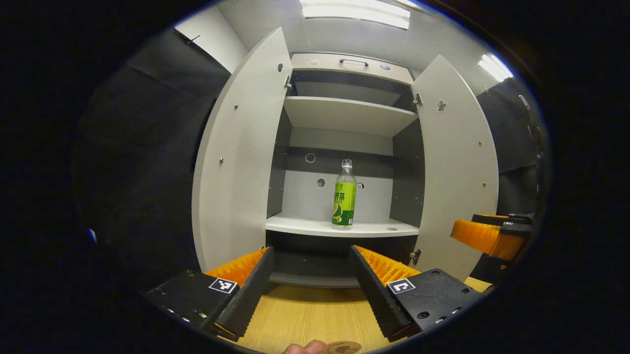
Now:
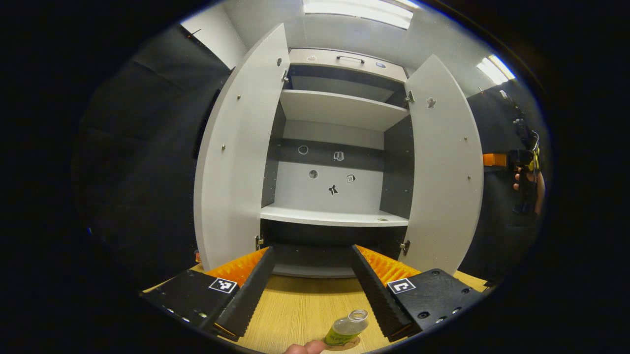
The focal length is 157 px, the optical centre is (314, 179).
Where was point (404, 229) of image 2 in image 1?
[415, 238]
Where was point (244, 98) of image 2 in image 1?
[244, 105]
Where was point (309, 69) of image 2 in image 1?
[313, 74]
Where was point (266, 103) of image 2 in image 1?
[269, 110]
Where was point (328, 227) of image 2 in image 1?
[336, 237]
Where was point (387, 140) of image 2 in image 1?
[396, 146]
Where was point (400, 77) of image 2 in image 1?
[406, 79]
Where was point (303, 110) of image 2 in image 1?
[309, 117]
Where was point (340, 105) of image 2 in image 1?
[346, 111]
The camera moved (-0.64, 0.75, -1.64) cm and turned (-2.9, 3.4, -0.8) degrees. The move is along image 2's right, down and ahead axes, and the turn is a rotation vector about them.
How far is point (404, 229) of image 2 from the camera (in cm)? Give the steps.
Match in image 1: (415, 238)
Lens distortion: too large to triangulate
Depth: about 42.2 cm
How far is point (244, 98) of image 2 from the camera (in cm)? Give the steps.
Match in image 1: (244, 105)
Lens distortion: too large to triangulate
Depth: about 21.0 cm
